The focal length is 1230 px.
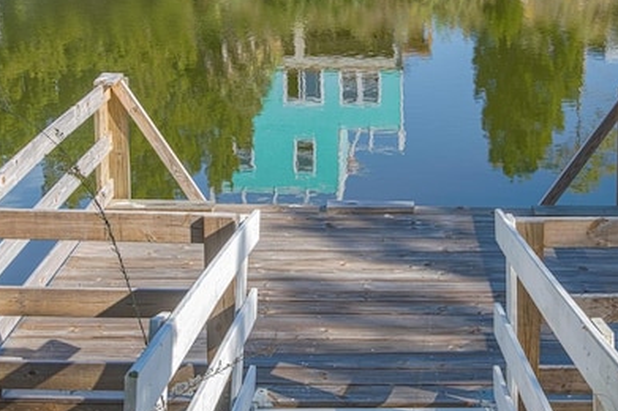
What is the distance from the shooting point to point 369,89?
1890 centimetres

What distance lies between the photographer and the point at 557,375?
5.56 meters

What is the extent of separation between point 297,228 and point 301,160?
242 inches

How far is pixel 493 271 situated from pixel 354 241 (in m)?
1.08

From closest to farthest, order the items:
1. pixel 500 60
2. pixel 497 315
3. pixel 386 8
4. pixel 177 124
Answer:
1. pixel 497 315
2. pixel 177 124
3. pixel 500 60
4. pixel 386 8

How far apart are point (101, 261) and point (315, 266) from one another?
1358 millimetres

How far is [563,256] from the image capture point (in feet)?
26.6

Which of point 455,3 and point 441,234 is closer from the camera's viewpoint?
point 441,234

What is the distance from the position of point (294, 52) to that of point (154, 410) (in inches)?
707

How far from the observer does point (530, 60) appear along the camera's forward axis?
19.6m

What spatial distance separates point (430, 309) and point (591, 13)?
19.3m

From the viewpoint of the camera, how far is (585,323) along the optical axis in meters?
3.37

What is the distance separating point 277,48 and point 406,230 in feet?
41.9

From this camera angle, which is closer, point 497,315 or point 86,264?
point 497,315

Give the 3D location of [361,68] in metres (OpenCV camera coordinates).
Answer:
(0.87, -2.27, 20.39)

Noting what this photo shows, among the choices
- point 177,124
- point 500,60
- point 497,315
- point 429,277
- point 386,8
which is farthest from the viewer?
point 386,8

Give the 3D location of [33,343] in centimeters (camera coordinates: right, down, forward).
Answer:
(-146, 73, 657)

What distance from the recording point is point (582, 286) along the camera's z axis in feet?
24.4

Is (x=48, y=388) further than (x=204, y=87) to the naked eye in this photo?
No

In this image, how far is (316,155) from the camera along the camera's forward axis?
15630 millimetres

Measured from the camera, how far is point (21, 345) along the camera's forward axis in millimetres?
6547

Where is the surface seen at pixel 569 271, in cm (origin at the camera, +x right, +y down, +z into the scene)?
(166, 42, 778)

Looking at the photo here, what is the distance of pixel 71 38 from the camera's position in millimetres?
21374
